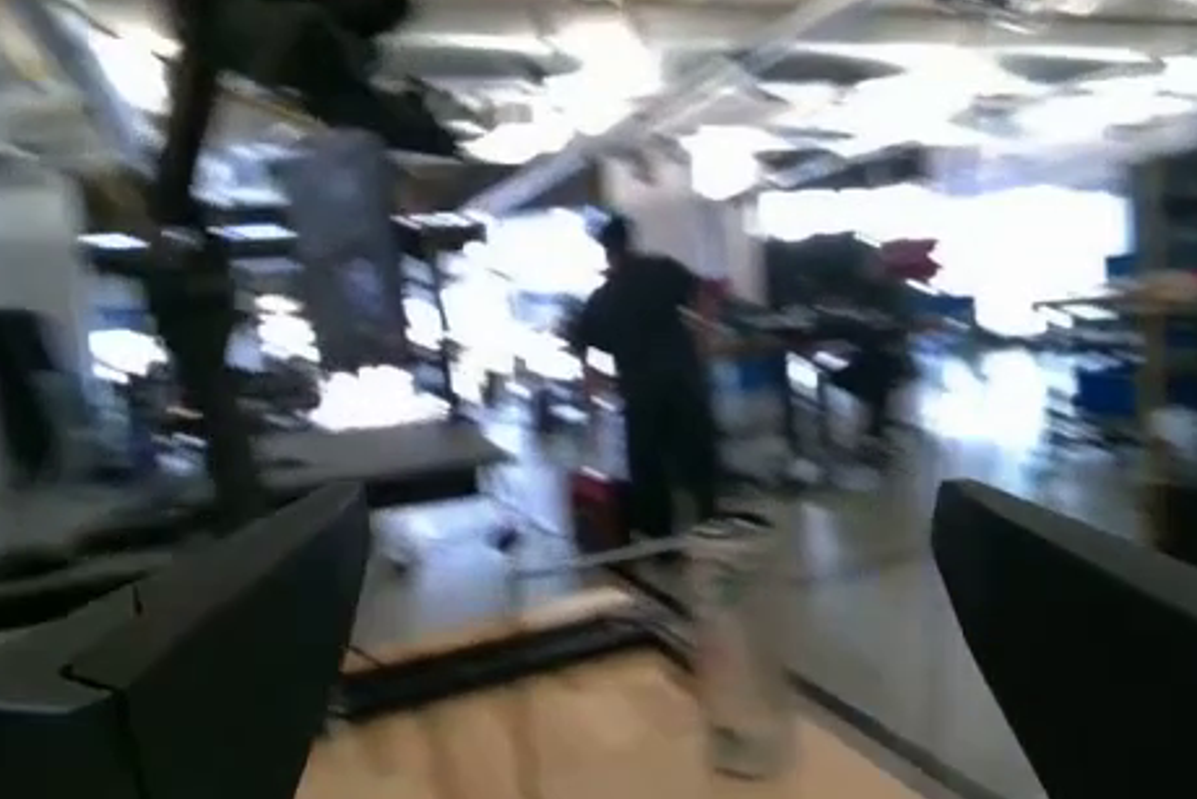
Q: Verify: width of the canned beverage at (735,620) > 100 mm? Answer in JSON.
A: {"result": false}
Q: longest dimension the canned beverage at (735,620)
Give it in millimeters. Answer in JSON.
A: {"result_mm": 164}
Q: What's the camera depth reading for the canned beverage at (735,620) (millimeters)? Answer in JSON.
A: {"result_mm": 515}
